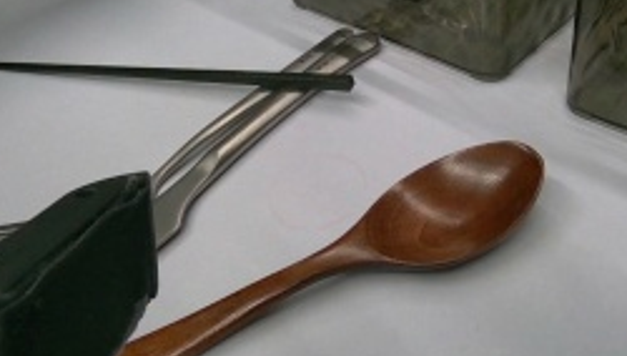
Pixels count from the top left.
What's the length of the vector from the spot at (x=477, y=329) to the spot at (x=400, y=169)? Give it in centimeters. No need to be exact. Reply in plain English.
The spot at (x=477, y=329) and the spot at (x=400, y=169) are 7 cm apart.
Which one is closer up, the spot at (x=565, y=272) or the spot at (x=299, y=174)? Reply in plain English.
For the spot at (x=565, y=272) versus the spot at (x=299, y=174), closer to the camera is the spot at (x=565, y=272).
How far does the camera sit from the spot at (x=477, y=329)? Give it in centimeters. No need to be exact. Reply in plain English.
The image puts the spot at (x=477, y=329) at a depth of 16 cm.
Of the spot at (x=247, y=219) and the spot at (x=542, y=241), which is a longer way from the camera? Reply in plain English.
Of the spot at (x=247, y=219) and the spot at (x=542, y=241), the one with the larger depth is the spot at (x=247, y=219).
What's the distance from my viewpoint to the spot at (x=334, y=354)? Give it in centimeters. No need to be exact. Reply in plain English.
The camera sees the spot at (x=334, y=354) at a depth of 17 cm.
